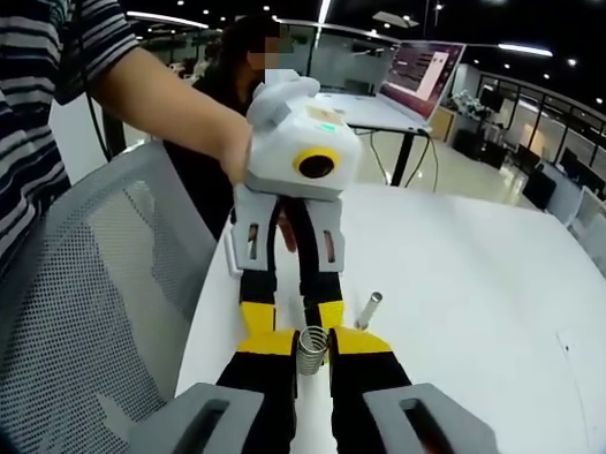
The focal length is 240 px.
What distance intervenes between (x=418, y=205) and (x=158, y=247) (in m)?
0.502

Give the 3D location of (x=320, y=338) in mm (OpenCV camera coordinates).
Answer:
(9, 59, 120)

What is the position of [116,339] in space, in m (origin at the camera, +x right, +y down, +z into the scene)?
(-0.178, 0.108, 0.164)

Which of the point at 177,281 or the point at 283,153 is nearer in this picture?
the point at 283,153

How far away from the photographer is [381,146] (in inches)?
124.27

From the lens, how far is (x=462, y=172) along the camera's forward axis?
331.5cm

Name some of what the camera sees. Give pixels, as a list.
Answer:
- mesh chair (101,332)

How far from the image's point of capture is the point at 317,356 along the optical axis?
0.115 meters

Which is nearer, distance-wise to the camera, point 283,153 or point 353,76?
point 283,153

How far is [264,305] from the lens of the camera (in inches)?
6.01

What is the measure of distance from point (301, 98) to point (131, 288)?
23.7 cm

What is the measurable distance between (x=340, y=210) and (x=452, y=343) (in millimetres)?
227

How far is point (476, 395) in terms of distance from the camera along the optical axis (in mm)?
175

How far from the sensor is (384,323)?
0.867 feet

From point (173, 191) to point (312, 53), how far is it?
5765 mm

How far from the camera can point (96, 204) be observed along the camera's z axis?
0.173 meters

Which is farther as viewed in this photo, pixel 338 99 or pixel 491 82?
pixel 491 82

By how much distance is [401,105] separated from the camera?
0.587 metres
